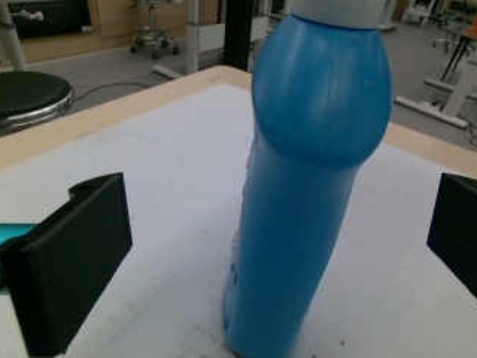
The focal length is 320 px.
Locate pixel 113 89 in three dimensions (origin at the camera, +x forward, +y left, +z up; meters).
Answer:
(1.986, 0.753, 0.547)

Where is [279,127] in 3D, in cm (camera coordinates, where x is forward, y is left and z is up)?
(10.1, -1.3, 1.6)

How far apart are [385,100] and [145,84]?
2.16 metres

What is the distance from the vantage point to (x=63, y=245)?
68mm

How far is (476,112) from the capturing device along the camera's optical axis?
103.32 inches

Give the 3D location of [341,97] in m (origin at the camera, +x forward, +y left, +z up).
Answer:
(0.098, -0.032, 0.025)

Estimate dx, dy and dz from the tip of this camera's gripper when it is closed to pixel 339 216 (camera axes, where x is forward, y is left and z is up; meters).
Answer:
(0.012, -0.025, -0.007)

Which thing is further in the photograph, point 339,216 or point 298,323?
point 298,323

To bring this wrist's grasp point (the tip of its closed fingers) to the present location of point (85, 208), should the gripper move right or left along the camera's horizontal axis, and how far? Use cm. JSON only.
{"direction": "left", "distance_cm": 4.9}

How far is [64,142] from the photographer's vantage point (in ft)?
1.24

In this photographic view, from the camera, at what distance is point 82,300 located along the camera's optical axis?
0.244 ft

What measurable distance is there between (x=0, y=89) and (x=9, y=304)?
95.7 centimetres

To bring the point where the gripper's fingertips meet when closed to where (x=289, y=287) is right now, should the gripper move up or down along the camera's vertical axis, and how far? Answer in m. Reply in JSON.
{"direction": "down", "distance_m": 0.040}

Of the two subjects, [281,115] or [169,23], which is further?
[169,23]

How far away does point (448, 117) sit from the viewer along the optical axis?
93.00 inches

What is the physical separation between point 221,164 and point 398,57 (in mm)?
3723

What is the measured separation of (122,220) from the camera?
0.10m

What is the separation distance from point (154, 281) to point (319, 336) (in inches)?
4.49

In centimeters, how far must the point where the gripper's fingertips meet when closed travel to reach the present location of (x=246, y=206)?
2.2

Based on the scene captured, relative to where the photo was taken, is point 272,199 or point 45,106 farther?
point 45,106

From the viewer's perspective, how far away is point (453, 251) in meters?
0.09

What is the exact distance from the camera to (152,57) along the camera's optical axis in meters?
2.48

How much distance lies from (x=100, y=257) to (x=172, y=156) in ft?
0.88

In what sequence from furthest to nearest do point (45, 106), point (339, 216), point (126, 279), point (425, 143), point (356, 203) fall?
point (45, 106), point (425, 143), point (356, 203), point (126, 279), point (339, 216)

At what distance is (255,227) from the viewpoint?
129mm

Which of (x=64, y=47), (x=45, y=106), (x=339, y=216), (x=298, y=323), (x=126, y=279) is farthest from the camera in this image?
(x=64, y=47)

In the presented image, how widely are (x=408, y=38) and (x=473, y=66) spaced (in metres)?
2.27
